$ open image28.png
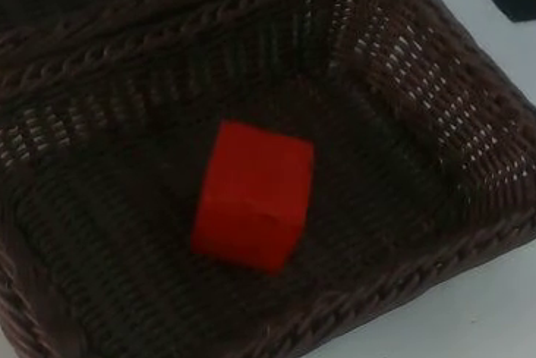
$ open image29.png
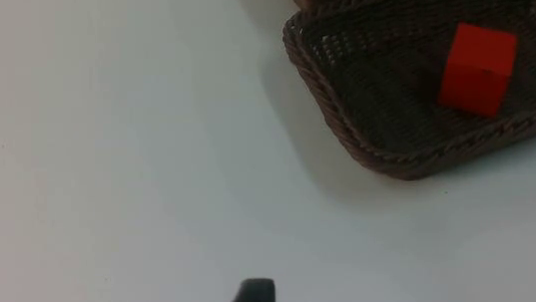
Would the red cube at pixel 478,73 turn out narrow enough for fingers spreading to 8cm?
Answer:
Yes.
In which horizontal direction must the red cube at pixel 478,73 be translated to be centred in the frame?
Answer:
left
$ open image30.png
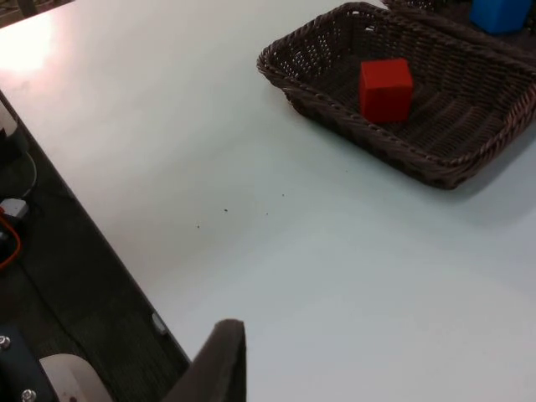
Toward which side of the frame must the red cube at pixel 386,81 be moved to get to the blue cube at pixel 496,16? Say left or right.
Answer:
right
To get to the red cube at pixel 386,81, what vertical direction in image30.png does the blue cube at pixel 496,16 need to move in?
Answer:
down
